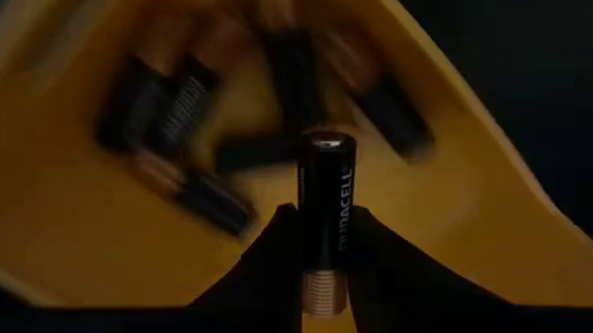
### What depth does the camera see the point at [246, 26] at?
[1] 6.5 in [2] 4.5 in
2

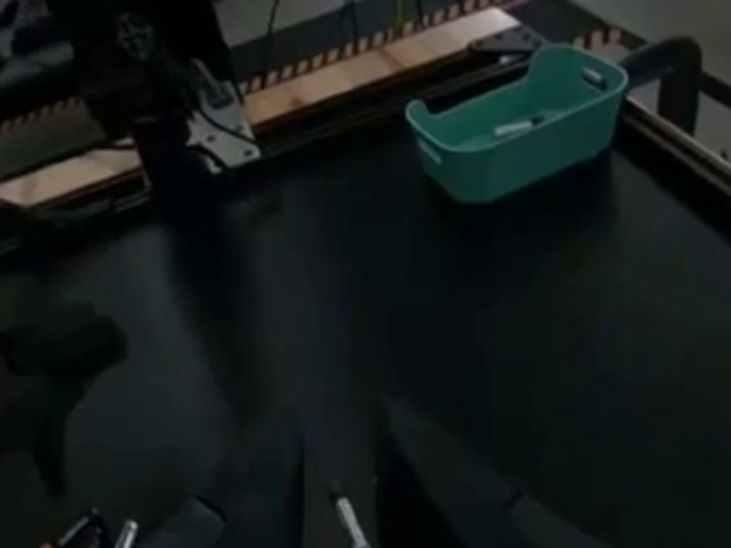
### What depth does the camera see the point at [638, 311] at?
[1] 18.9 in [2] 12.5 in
1

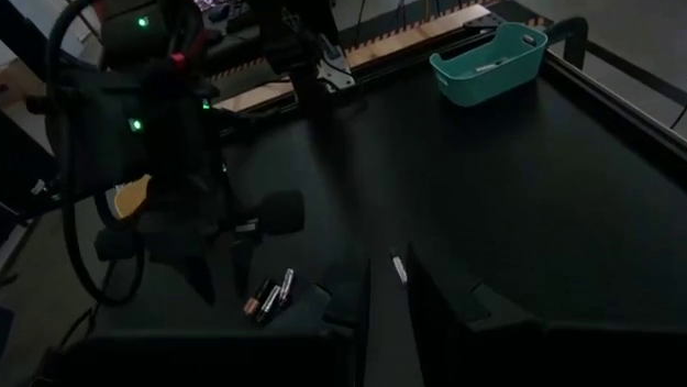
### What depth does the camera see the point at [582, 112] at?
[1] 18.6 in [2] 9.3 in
1

